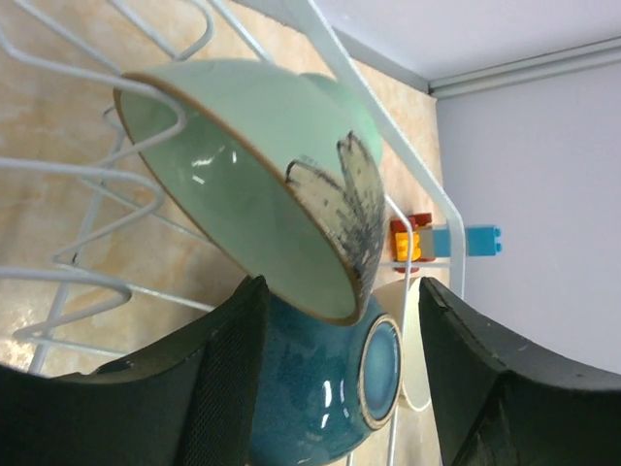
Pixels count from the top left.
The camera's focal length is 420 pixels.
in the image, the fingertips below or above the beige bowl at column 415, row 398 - Above.
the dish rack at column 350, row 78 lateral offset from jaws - Right by 0.2 cm.
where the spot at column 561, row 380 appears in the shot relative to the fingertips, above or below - Below.
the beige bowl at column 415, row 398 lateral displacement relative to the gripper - Right by 6.3 cm.
